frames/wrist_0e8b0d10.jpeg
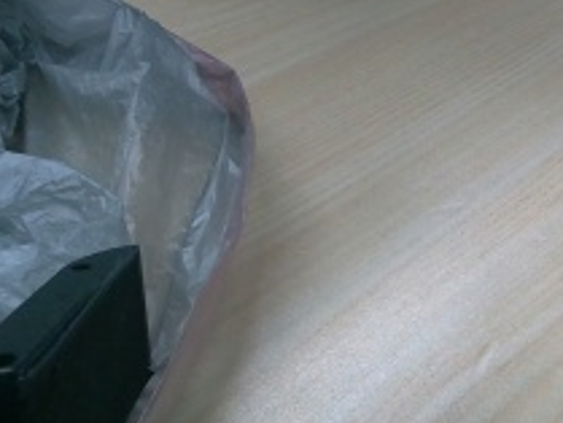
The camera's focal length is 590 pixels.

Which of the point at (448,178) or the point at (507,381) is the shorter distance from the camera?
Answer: point at (507,381)
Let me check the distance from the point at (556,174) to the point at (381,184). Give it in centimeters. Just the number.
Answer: 5.4
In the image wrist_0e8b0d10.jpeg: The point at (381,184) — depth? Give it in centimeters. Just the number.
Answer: 16.7
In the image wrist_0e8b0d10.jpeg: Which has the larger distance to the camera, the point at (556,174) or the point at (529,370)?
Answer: point at (556,174)
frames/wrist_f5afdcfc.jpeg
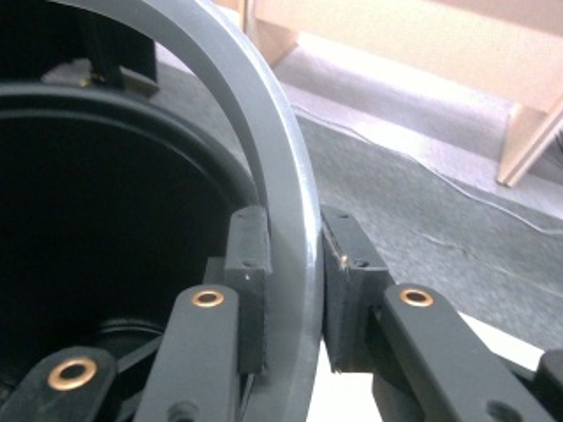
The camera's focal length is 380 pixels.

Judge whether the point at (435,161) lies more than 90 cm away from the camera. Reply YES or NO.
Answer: YES.
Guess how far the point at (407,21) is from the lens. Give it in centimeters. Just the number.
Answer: 134.5
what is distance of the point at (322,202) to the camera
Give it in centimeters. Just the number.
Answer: 139.6
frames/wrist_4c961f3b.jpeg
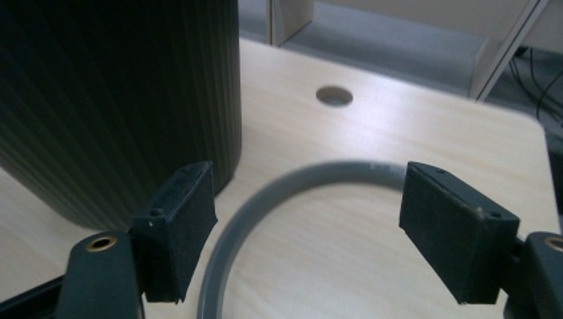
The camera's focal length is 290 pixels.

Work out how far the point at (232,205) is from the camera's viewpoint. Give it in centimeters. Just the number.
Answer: 26.6
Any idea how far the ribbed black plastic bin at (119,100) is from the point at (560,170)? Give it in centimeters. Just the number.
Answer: 157.0
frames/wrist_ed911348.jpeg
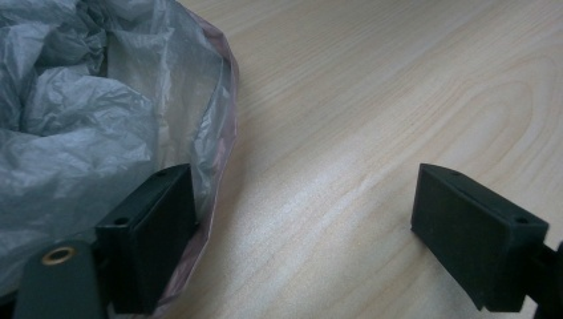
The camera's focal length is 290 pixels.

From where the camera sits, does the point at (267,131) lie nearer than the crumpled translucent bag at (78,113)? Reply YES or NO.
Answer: NO.
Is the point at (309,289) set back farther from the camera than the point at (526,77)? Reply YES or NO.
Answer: NO.
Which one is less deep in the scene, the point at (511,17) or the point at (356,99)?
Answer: point at (356,99)
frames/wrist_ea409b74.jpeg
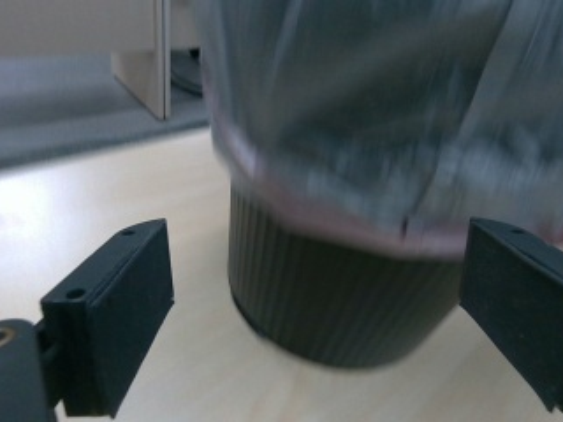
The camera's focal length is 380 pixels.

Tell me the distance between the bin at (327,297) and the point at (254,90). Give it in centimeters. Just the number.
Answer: 13.4
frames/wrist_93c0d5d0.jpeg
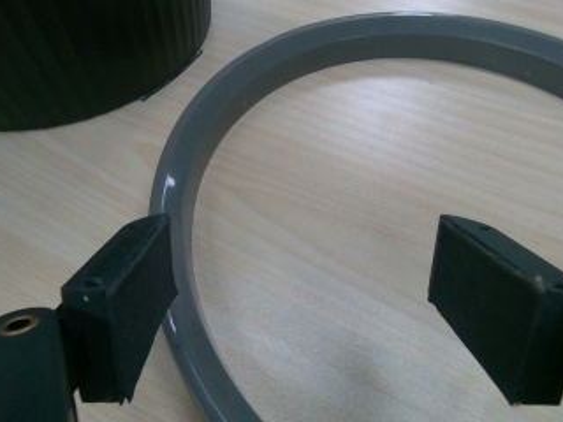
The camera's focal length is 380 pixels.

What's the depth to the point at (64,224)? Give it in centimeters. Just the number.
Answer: 16.1
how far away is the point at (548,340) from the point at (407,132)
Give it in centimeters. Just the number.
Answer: 14.7
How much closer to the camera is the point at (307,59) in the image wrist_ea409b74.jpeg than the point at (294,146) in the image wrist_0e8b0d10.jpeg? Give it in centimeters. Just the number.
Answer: 3.5
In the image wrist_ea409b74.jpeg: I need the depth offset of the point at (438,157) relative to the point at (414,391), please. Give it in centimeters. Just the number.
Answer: -13.6
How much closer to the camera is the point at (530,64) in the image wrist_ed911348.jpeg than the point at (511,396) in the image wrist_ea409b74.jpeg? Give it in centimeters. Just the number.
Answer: 14.0
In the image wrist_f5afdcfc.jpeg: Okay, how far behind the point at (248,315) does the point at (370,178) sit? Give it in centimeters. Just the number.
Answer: 143.3
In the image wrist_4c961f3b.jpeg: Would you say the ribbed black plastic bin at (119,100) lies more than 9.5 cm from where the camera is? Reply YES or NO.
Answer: YES.
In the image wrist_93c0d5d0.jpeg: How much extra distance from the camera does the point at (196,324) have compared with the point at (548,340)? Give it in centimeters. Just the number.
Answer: 5.4
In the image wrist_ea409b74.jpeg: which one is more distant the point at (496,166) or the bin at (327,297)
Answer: bin at (327,297)
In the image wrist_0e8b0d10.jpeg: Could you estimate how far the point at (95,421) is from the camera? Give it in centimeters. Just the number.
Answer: 7.9
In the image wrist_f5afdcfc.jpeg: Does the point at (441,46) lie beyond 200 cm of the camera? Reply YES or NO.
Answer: NO.
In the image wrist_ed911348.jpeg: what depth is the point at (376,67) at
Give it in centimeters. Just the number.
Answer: 15.6
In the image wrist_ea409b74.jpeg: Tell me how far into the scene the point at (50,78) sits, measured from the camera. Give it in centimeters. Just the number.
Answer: 193.0
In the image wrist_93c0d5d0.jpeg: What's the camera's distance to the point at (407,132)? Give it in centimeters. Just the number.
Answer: 19.6
